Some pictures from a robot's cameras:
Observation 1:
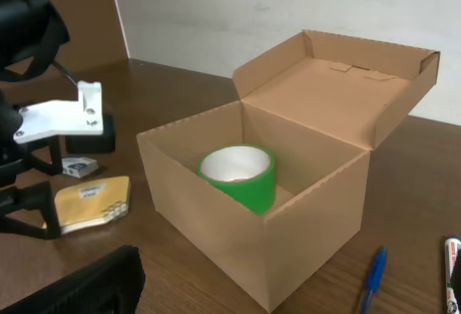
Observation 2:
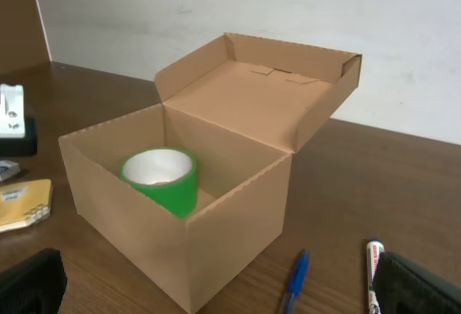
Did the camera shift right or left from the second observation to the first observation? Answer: left
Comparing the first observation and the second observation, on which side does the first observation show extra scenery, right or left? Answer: left
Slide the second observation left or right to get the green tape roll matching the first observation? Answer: right
